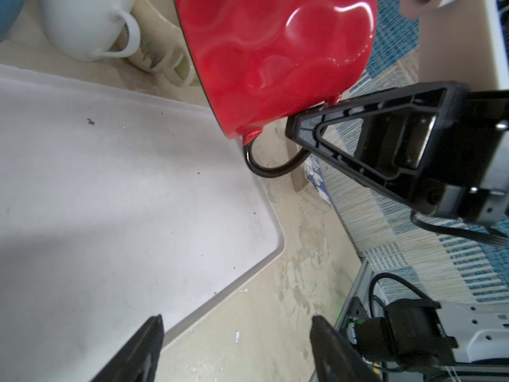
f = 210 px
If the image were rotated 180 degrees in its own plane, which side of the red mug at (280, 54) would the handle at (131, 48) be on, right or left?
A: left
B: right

B

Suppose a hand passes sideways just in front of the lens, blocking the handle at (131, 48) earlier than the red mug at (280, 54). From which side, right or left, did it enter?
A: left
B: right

A

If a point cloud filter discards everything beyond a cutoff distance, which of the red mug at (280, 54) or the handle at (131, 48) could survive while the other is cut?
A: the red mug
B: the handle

A

